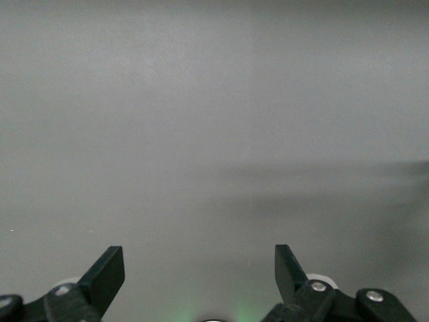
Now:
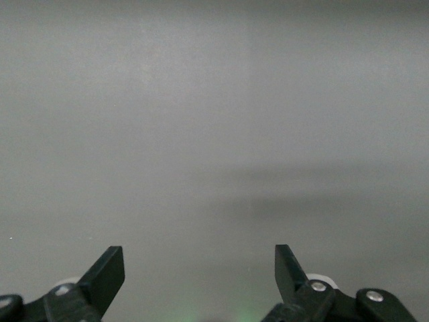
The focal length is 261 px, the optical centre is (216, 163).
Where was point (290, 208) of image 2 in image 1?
[291, 204]
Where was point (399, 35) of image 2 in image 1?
[402, 33]
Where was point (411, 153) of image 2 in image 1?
[411, 152]
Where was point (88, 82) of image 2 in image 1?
[91, 75]
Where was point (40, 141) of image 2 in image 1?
[41, 133]
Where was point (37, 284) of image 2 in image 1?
[36, 277]
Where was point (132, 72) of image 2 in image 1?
[135, 66]
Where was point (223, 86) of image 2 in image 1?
[226, 81]
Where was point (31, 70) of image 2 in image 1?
[33, 62]
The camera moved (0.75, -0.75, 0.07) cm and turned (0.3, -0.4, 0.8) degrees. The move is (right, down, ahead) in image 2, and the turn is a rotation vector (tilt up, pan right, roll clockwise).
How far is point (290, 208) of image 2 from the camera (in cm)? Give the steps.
Same point in image 1: (291, 204)
Lens distortion: small
Without the rotation = (291, 204) rotated by (-0.3, 0.4, -0.8) degrees = (294, 204)
Shift in x = 294 - 290 = 4 px, too small to triangulate
Estimated depth: about 60.4 cm
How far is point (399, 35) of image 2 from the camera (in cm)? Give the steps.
Same point in image 1: (402, 33)
Lens distortion: small
Without the rotation = (402, 33) rotated by (-0.3, 0.4, -0.8) degrees = (402, 31)
Shift in y = 31 - 35 = -4 px, too small to triangulate
Estimated depth: about 52.8 cm
